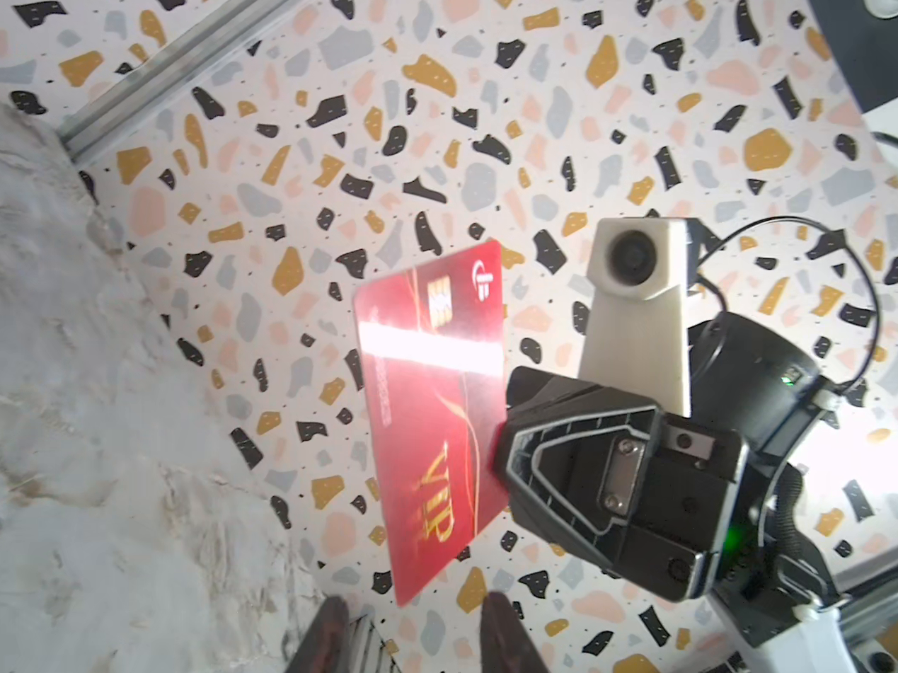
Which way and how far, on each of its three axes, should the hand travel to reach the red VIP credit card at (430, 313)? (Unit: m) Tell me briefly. 0.004 m right, 0.040 m up and 0.051 m forward, gripper frame.
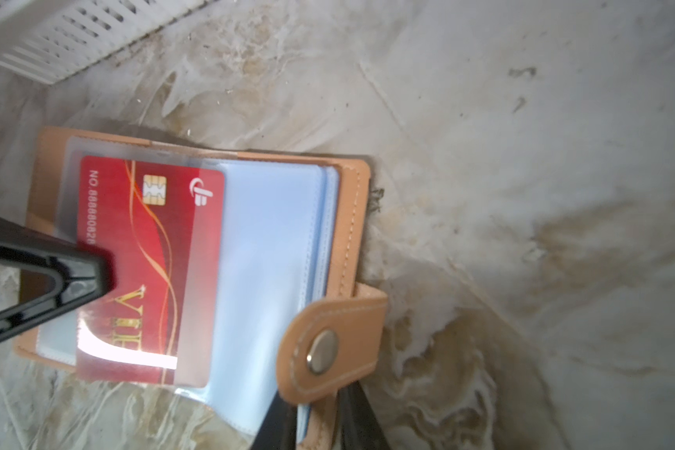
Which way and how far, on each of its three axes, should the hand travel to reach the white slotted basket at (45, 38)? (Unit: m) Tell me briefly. 0.132 m left, 0.110 m up and 0.087 m forward, gripper frame.
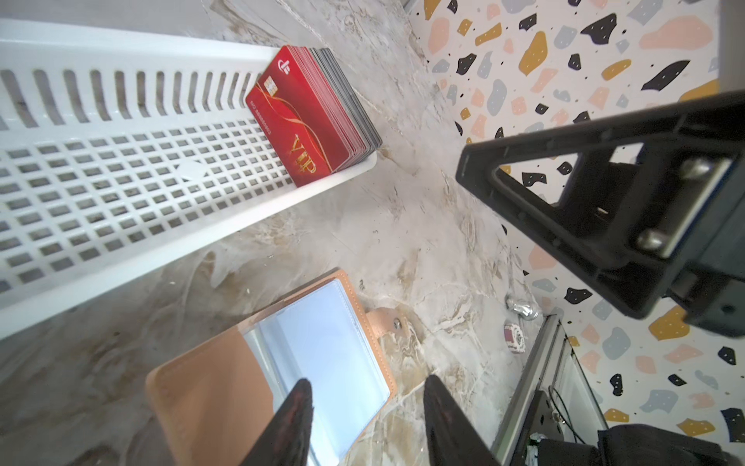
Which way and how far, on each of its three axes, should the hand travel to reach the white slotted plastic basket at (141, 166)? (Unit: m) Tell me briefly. 0.132 m left, 0.056 m up and 0.092 m forward, gripper frame.
